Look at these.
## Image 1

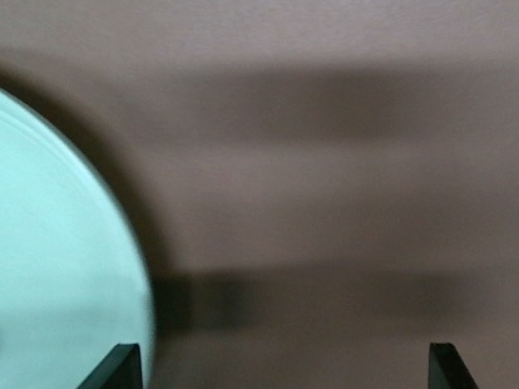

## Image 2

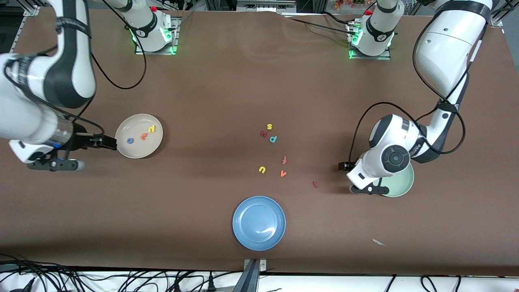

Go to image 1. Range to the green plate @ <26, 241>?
21.0 cm.
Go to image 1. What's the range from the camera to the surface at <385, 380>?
21.5 cm.
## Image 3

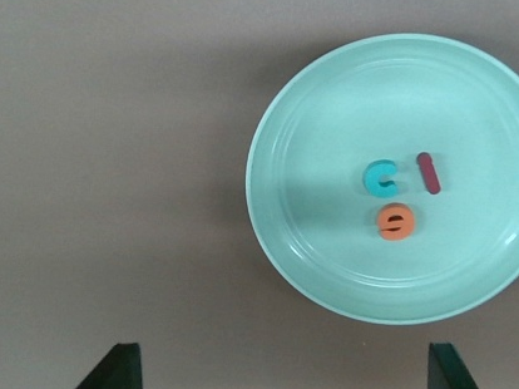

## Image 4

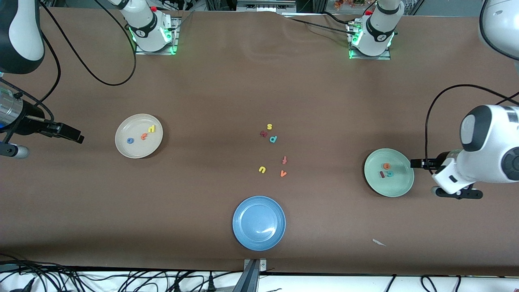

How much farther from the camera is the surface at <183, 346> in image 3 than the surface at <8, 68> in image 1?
20.2 cm.
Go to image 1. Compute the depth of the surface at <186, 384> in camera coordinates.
23.0 cm.
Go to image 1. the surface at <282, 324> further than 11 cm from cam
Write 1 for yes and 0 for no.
1
